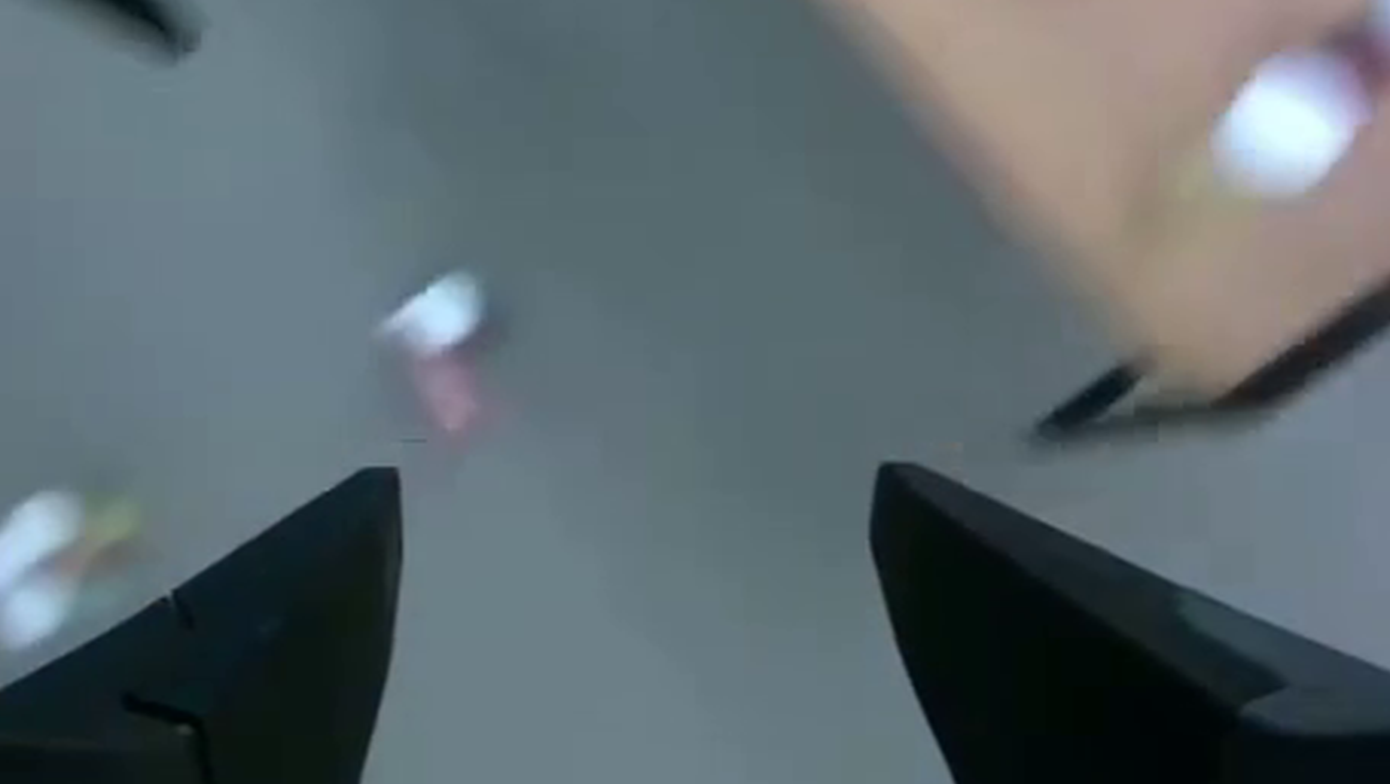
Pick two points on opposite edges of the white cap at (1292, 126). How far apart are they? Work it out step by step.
Actual size ≈ 2.6 cm
Opposite edges: (1245, 89), (1336, 161)
Size in pixels = √((1336 − 1245)² + (161 − 89)²) = 116 px
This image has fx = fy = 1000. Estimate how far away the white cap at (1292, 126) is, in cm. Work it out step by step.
Depth = focal length × actual size ÷ size in pixels = 1000 × 2.6 ÷ 116 = 22.4 cm
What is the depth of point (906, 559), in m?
0.100
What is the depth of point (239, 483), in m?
0.486
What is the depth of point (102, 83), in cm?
53.3
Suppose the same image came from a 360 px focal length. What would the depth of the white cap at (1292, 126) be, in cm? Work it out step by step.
Depth = focal length × actual size ÷ size in pixels = 360 × 2.6 ÷ 116 = 8.1 cm
